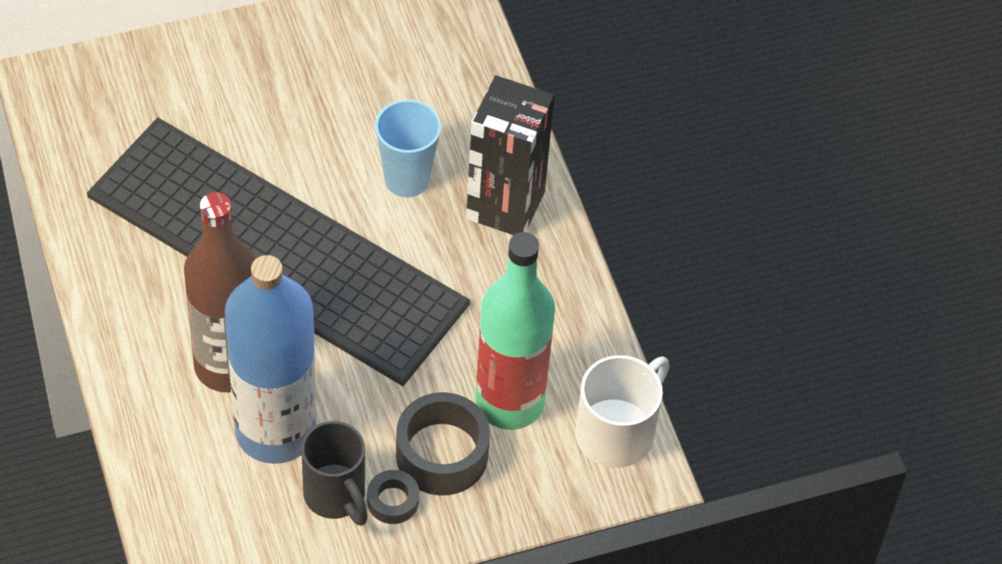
### Checking: how far is the bottle seen at [271, 363] from my camera right now?
8.6 feet

### Any idea how far the surface at [678, 480] is from the bottle seen at [271, 363]?
1.6 feet

### I'd like the distance from the camera to the surface at [624, 409].
9.4 feet

### Of the two, the surface at [751, 222] and the mug seen at [334, 472], which is closest to the camera?
The mug seen at [334, 472]

